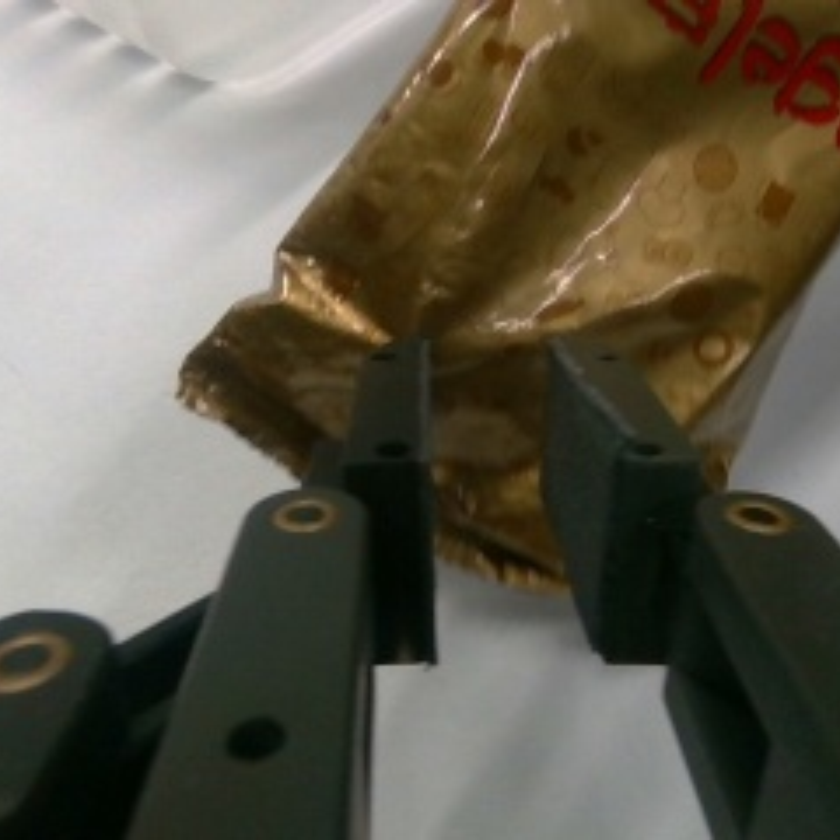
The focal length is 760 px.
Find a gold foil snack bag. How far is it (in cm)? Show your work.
Pixel: (610, 173)
Edge pixels: (394, 95), (784, 323)
Size in pixels = √((784 - 394)² + (323 - 95)²) = 452 px
Real size ≈ 7.0 cm
Distance = focal length × real size / size in pixels = 760 × 7.0 / 452 = 11.8 cm
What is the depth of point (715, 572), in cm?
7.0
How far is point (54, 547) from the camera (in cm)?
14.0
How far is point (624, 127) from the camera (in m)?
0.117
